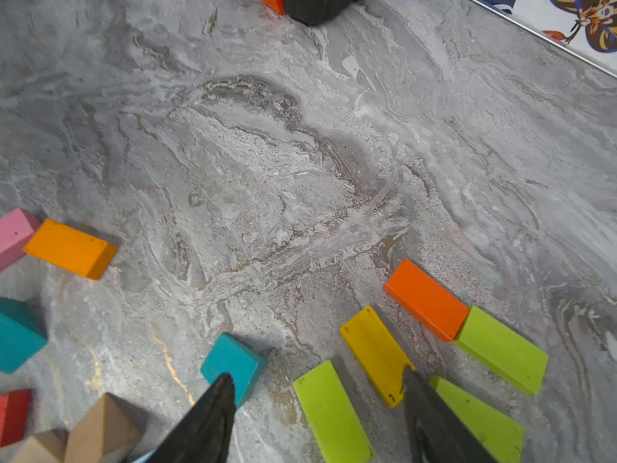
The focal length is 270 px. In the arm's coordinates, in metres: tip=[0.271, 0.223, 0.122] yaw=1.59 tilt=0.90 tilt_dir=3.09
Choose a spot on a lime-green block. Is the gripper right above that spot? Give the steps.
Lime-green block: pixel (331, 416)
Spot straight below the gripper: (310, 378)
Gap right in the image: about 0.016 m
Gap up in the image: about -0.021 m
Image right, in the arm's axes = (cos(yaw), sin(yaw)) = (cos(1.59), sin(1.59)) = (-0.019, 1.000)
Image up, in the arm's axes = (-sin(yaw), cos(yaw)) = (-1.000, -0.019)
Move = gap right * image right + gap up * image up = 0.016 * (-0.019, 1.000) + (-0.021) * (-1.000, -0.019) = (0.021, 0.016) m
Target = tip + move = (0.271, 0.223) + (0.021, 0.016) = (0.292, 0.239) m
Length of the move = sqrt(0.021^2 + 0.016^2) = 0.026 m
Lined up (within 0.02 m)? 0.026 >= 0.02, so no
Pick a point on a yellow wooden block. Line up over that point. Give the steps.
Yellow wooden block: pixel (380, 354)
Spot straight below the gripper: (310, 378)
Gap right in the image: about 0.050 m
Gap up in the image: about 0.014 m
Image right, in the arm's axes = (cos(yaw), sin(yaw)) = (cos(1.59), sin(1.59)) = (-0.019, 1.000)
Image up, in the arm's axes = (-sin(yaw), cos(yaw)) = (-1.000, -0.019)
Move = gap right * image right + gap up * image up = 0.050 * (-0.019, 1.000) + 0.014 * (-1.000, -0.019) = (-0.015, 0.050) m
Target = tip + move = (0.271, 0.223) + (-0.015, 0.050) = (0.256, 0.273) m
Length of the move = sqrt((-0.015)^2 + 0.050^2) = 0.052 m
Already lined up (within 0.02 m)? 0.052 >= 0.02, so no
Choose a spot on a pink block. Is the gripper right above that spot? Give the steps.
Pink block: pixel (19, 227)
Spot straight below the gripper: (310, 378)
Gap right in the image: about -0.235 m
Gap up in the image: about 0.100 m
Image right, in the arm's axes = (cos(yaw), sin(yaw)) = (cos(1.59), sin(1.59)) = (-0.019, 1.000)
Image up, in the arm's axes = (-sin(yaw), cos(yaw)) = (-1.000, -0.019)
Move = gap right * image right + gap up * image up = -0.235 * (-0.019, 1.000) + 0.100 * (-1.000, -0.019) = (-0.096, -0.237) m
Target = tip + move = (0.271, 0.223) + (-0.096, -0.237) = (0.175, -0.014) m
Length of the move = sqrt((-0.096)^2 + (-0.237)^2) = 0.256 m
Lined up (within 0.02 m)? 0.256 >= 0.02, so no
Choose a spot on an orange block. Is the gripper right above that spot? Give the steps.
Orange block: pixel (412, 288)
Spot straight below the gripper: (310, 378)
Gap right in the image: about 0.079 m
Gap up in the image: about 0.059 m
Image right, in the arm's axes = (cos(yaw), sin(yaw)) = (cos(1.59), sin(1.59)) = (-0.019, 1.000)
Image up, in the arm's axes = (-sin(yaw), cos(yaw)) = (-1.000, -0.019)
Move = gap right * image right + gap up * image up = 0.079 * (-0.019, 1.000) + 0.059 * (-1.000, -0.019) = (-0.061, 0.078) m
Target = tip + move = (0.271, 0.223) + (-0.061, 0.078) = (0.210, 0.301) m
Length of the move = sqrt((-0.061)^2 + 0.078^2) = 0.099 m
Lined up (within 0.02 m)? 0.099 >= 0.02, so no
